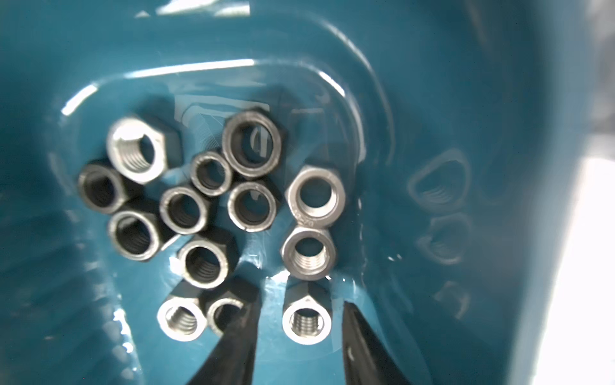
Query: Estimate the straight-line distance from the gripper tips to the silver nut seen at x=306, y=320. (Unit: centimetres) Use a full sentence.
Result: Distance from the claw tips to the silver nut seen at x=306, y=320 is estimated at 1.4 cm.
